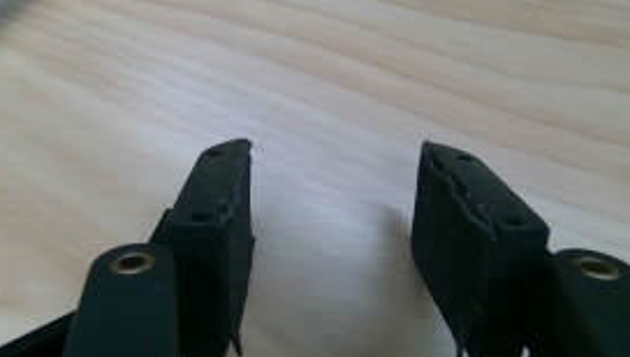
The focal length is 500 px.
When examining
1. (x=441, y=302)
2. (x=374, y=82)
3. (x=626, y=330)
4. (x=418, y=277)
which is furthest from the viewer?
(x=374, y=82)

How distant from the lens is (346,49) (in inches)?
5.36

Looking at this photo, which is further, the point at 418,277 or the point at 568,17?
the point at 568,17

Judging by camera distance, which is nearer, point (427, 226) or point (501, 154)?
point (427, 226)

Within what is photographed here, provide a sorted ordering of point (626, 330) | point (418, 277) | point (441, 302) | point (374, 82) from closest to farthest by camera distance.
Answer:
point (626, 330) < point (441, 302) < point (418, 277) < point (374, 82)

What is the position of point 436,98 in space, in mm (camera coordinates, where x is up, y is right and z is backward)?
(21, 31, -131)

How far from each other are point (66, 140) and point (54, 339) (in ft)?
0.217

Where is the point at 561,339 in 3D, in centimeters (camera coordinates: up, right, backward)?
(-2.0, 3.1, -6.5)

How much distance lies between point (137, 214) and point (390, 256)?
57 millimetres

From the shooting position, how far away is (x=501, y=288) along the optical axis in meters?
0.074

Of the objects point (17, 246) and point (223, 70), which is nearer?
point (17, 246)

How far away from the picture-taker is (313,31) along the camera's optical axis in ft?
0.452

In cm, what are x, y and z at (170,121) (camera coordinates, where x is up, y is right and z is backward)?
(1.4, -3.6, -12.2)

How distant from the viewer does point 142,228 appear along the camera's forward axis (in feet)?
0.362

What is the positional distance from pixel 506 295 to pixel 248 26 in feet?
0.319

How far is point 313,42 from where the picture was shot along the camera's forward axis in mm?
136

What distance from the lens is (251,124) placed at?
124 millimetres

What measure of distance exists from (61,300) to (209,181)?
47 mm

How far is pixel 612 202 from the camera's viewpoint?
122 mm

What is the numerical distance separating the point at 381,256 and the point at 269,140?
38 millimetres

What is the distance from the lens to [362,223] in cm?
11.5

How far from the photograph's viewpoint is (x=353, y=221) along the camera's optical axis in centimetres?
11.5

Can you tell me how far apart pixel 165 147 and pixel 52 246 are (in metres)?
0.033
